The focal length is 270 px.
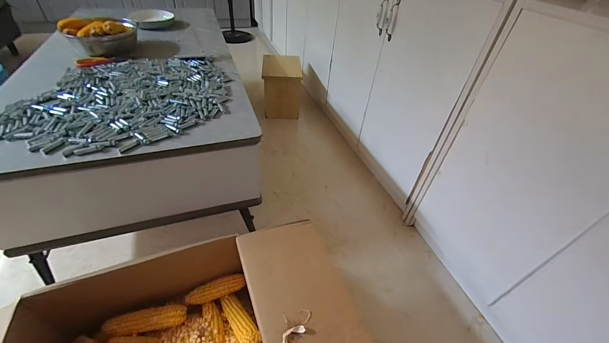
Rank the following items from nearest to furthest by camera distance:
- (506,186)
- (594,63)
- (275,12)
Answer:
(594,63) < (506,186) < (275,12)

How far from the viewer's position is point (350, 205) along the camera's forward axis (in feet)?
3.837

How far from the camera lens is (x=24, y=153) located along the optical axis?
2.017 ft

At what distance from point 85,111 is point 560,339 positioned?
1355 mm

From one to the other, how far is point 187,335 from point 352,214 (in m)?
0.712

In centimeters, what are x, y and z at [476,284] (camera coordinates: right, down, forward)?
(53.3, 35.0, 83.7)

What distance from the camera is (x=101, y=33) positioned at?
961 millimetres

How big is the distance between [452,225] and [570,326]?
1.134ft

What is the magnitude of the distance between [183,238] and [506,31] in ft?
3.876

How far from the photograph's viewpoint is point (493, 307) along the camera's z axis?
791 millimetres

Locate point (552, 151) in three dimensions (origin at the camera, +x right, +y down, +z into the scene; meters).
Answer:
(0.544, -0.044, 0.593)

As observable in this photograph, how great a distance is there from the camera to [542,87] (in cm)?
58.4

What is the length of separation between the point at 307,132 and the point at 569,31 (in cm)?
121.4

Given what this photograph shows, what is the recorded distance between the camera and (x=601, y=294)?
1.951ft

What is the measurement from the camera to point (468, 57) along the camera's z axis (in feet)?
2.814

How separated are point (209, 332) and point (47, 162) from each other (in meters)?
0.543

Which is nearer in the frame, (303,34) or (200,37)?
(200,37)

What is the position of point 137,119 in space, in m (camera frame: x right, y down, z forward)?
(-0.439, -0.135, 0.711)

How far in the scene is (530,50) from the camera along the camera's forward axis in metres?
0.587

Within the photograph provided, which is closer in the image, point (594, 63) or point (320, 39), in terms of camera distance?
point (594, 63)

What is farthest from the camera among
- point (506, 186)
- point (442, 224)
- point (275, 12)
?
point (275, 12)

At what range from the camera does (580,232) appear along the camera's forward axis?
56.4 centimetres

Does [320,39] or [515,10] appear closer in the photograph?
[515,10]
